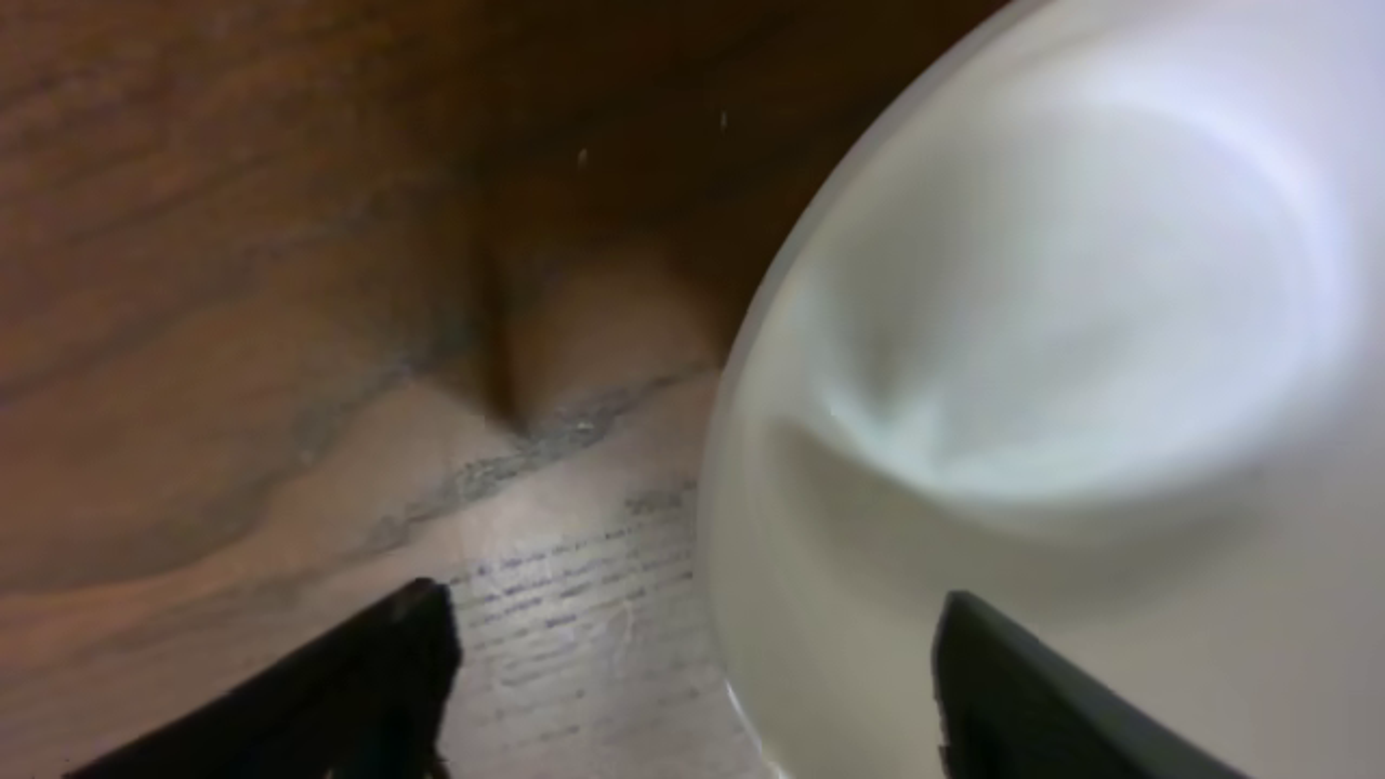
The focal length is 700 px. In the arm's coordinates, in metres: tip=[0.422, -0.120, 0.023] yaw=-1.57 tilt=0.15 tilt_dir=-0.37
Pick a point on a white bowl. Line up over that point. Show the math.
White bowl: at (1039, 390)
Spot straight below the gripper: (676, 527)
Gap right in the image: about 0.059 m
Gap up in the image: about 0.027 m
Image right, in the arm's axes = (cos(yaw), sin(yaw)) = (cos(-1.57), sin(-1.57)) = (0.001, -1.000)
Image up, in the arm's axes = (-sin(yaw), cos(yaw)) = (1.000, 0.001)
Move = gap right * image right + gap up * image up = 0.059 * (0.001, -1.000) + 0.027 * (1.000, 0.001) = (0.027, -0.059) m
New position = tip + move = (0.422, -0.120) + (0.027, -0.059) = (0.449, -0.179) m
Distance to move = sqrt(0.027^2 + (-0.059)^2) = 0.065 m
Lined up already (within 0.02 m)? 0.065 >= 0.02, so no
